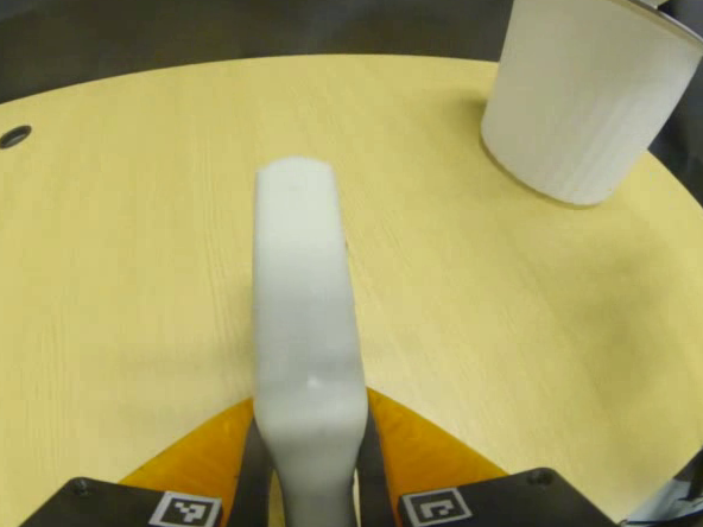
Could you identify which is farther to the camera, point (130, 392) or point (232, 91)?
point (232, 91)

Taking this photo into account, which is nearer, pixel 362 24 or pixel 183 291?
pixel 183 291

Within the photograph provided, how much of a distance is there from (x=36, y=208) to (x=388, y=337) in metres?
0.348

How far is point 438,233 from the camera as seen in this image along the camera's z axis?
1.034 feet

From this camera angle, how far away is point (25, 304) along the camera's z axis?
0.707 ft

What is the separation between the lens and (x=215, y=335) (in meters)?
0.234

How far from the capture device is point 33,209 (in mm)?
271

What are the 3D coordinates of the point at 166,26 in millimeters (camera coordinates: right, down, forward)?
(-257, -383, 396)

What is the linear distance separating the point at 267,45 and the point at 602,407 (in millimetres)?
650

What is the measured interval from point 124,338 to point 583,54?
0.432 metres

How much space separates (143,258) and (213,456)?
216mm

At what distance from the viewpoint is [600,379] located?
24.3cm

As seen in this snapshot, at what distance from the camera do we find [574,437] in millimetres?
213

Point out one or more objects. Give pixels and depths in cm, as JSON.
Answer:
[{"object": "bin", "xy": [582, 100], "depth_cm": 26.1}, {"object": "wooden desktop", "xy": [83, 291], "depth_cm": 23.4}, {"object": "white broom", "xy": [302, 291], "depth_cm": 12.0}]

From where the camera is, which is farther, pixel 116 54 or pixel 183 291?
pixel 116 54

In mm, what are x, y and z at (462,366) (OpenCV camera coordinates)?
(76, 80, 244)

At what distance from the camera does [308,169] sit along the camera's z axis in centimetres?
14.7

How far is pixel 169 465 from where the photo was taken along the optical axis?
0.086 metres
